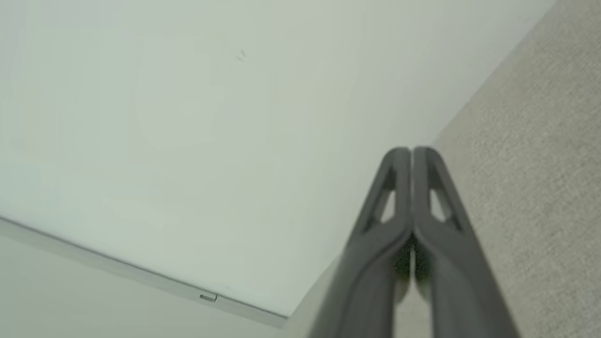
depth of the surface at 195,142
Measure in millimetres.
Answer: 852mm
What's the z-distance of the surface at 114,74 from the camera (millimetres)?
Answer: 795mm
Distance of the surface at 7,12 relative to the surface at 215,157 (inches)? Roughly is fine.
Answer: 14in
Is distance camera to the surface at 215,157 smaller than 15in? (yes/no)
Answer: No
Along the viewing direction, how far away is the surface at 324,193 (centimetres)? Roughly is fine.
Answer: 86cm
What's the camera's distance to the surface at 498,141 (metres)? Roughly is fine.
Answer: 0.34m
